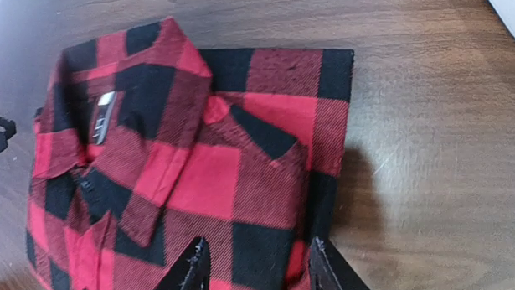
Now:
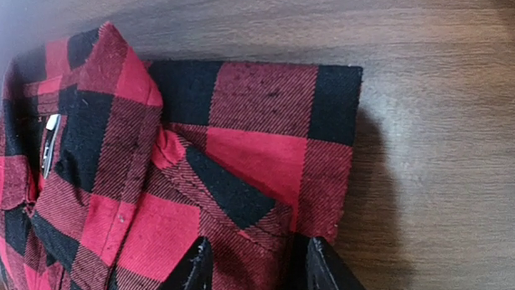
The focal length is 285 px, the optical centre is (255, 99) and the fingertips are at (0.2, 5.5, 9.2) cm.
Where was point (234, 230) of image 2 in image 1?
[266, 162]
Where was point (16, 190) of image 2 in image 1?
[65, 159]
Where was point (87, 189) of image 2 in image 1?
[151, 138]
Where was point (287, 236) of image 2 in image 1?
[305, 172]
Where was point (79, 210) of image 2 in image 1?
[141, 157]
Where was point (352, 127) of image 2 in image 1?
[348, 89]
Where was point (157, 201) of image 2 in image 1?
[207, 147]
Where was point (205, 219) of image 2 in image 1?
[244, 157]
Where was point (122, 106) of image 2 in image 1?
[182, 75]
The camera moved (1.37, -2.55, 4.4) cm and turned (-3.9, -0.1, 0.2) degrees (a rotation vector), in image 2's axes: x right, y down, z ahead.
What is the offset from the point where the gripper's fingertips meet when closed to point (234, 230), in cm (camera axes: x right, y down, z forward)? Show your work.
Same point in image 1: (266, 162)
Lens distortion: too large to triangulate
Estimated depth ≈ 9.4 cm
Right of the camera ≈ -0.7 cm
Down from the camera ≈ 4.7 cm
From the fingertips = (right, down, depth) − fingertips = (-0.7, 4.7, 9.4) − (0.2, 5.5, 9.2) = (-0.9, -0.8, 0.2) cm
Would the fingertips close on that exact spot? maybe
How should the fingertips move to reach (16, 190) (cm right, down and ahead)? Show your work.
Same point in image 1: (65, 159)
Lens distortion: too large to triangulate
Estimated depth ≈ 12.6 cm
Right of the camera ≈ -14.8 cm
Down from the camera ≈ 5.6 cm
From the fingertips = (right, down, depth) − fingertips = (-14.8, 5.6, 12.6) − (0.2, 5.5, 9.2) = (-15.0, 0.1, 3.4) cm
Would the fingertips close on that exact spot? no
